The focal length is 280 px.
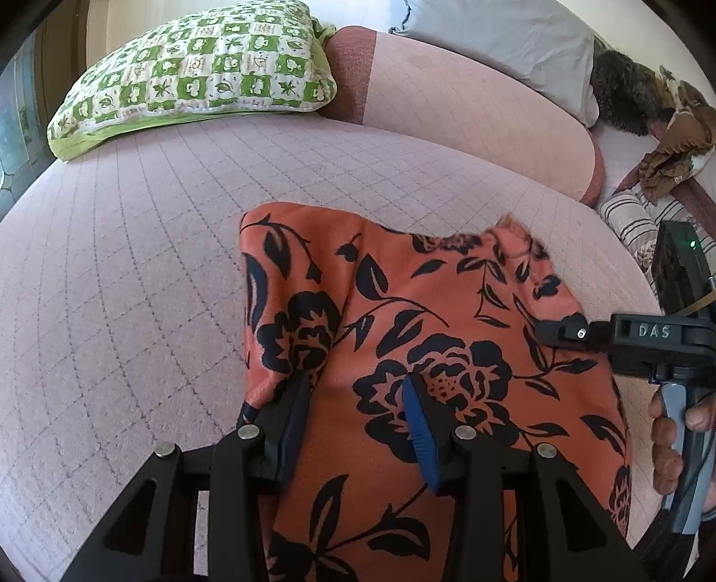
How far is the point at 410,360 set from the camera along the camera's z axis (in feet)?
0.445

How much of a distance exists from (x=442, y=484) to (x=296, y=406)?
0.181 ft

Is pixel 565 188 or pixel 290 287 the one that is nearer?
pixel 290 287

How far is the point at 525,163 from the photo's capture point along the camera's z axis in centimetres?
50.2

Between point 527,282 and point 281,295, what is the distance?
0.612 ft

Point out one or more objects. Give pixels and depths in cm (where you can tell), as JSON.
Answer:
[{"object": "grey pillow", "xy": [506, 41]}, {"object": "pink bolster", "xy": [469, 115], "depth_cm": 45.4}, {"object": "pink quilted bed", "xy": [123, 276]}]

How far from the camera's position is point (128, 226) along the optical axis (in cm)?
19.6

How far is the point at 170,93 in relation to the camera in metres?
0.265

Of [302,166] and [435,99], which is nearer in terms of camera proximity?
[302,166]

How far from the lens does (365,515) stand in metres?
0.082

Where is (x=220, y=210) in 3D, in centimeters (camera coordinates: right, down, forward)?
(-12.2, -7.3, 22.6)

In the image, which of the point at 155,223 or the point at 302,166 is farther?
the point at 302,166

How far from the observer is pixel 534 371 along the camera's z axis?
0.146 meters

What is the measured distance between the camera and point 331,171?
294mm

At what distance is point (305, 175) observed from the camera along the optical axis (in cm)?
28.0

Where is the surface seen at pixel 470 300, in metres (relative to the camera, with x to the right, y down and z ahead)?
(0.071, 0.005, 0.170)

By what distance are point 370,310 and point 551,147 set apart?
2.147 feet

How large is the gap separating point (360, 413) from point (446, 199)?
0.896 ft
